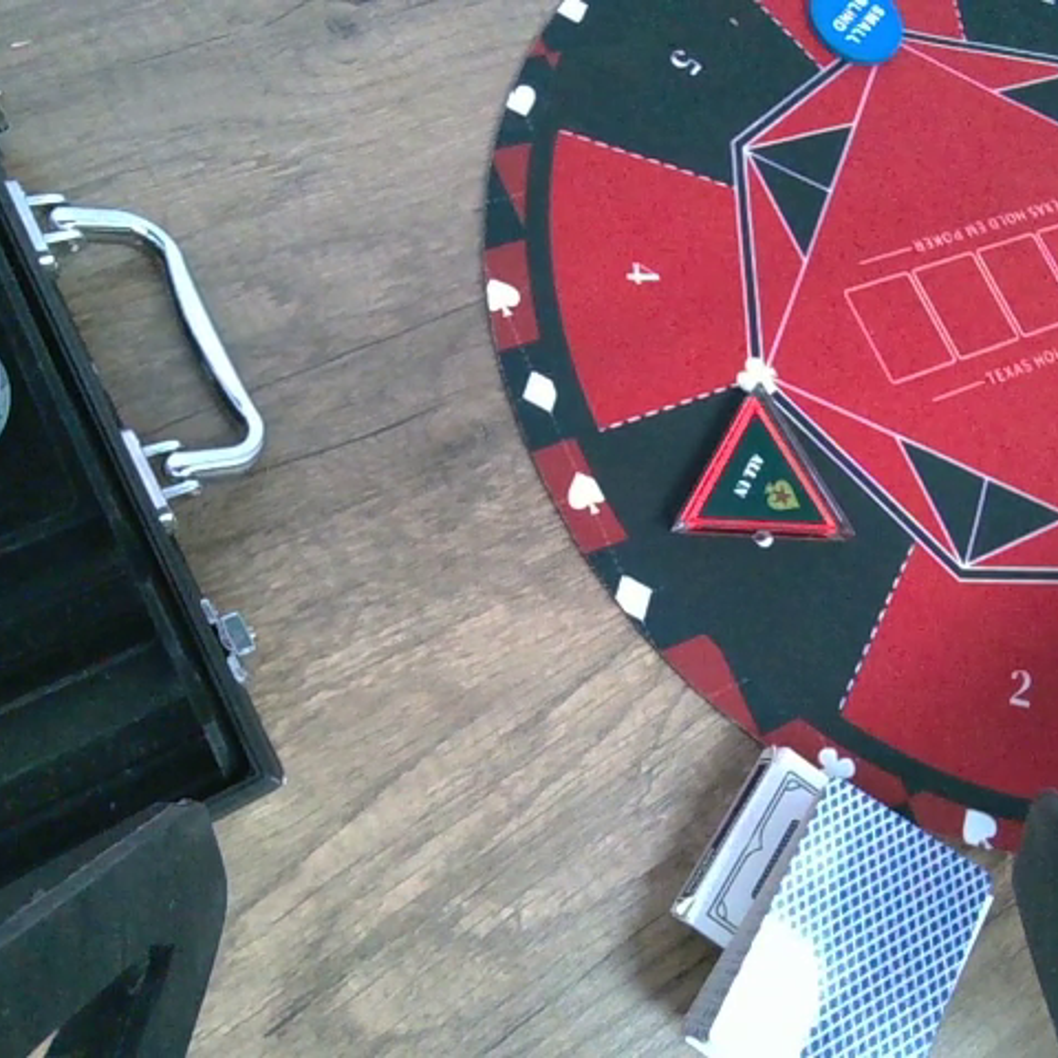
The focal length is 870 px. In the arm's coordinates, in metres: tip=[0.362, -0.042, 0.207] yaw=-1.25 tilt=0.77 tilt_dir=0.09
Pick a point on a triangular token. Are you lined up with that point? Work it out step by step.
Triangular token: pixel (761, 486)
Going straight down, the gripper lands at: (494, 826)
Gap right in the picture ≈ 0.097 m
Gap up in the picture ≈ 0.122 m
Picture right, in the arm's axes = (cos(yaw), sin(yaw)) = (cos(-1.25), sin(-1.25)) = (0.315, -0.949)
Picture up, in the arm's axes = (-sin(yaw), cos(yaw)) = (0.949, 0.315)
Move = gap right × picture right + gap up × picture up = 0.097 × (0.315, -0.949) + 0.122 × (0.949, 0.315) = (0.146, -0.054) m
Target = tip + move = (0.362, -0.042) + (0.146, -0.054) = (0.508, -0.096) m
Distance to move = √(0.146² + (-0.054)²) = 0.156 m
Lined up (within 0.02 m)? 0.156 ≥ 0.02, so no
